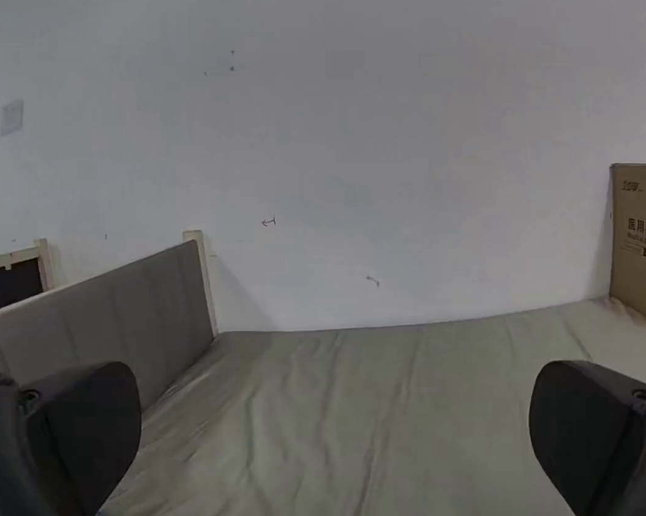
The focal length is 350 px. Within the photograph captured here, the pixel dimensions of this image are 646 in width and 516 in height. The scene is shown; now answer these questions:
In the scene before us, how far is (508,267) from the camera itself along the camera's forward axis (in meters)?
1.11

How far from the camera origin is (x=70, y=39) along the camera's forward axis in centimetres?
109.5

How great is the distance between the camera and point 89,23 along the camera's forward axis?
106.9 centimetres

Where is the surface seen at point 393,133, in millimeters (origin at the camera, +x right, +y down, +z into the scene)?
(225, -394, 1053)

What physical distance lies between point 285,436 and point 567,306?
1030mm

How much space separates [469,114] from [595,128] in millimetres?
509

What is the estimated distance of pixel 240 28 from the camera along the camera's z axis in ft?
3.35

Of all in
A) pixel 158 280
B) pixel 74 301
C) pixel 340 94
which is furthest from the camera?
pixel 340 94

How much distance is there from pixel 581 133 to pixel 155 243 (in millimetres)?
1620

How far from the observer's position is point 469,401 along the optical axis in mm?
716

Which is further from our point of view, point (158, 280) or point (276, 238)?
point (276, 238)

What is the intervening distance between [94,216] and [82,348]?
871 mm

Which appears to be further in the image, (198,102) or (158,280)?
(198,102)

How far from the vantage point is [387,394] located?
803mm

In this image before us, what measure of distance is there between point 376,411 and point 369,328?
45.6 centimetres

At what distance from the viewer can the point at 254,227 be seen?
118.4 centimetres

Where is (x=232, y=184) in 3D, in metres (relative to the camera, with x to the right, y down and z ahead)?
(-0.310, -0.248, 1.157)

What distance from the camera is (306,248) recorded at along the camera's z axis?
3.866 feet

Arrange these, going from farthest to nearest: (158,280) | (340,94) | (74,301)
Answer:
1. (340,94)
2. (158,280)
3. (74,301)

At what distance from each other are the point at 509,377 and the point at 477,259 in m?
0.46

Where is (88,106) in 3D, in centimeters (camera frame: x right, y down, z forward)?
(-98.9, -58.6, 115.6)

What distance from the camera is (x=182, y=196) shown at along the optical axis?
1.19 meters

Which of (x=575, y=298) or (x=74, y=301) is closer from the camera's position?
(x=74, y=301)
